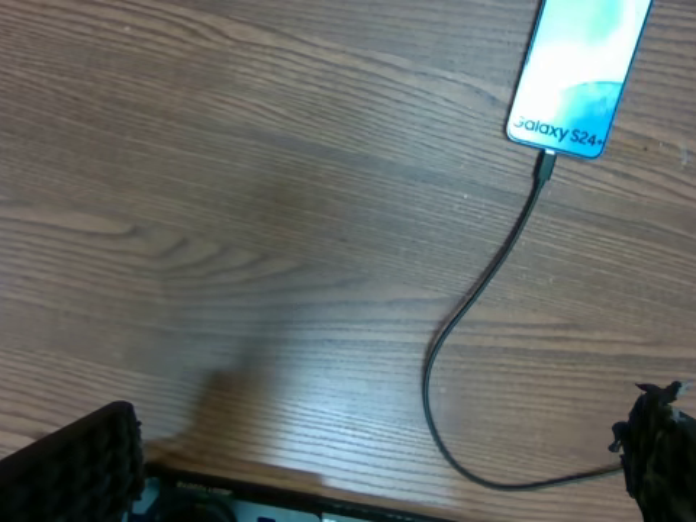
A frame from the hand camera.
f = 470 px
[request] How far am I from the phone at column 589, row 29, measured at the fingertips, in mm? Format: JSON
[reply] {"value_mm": 345}
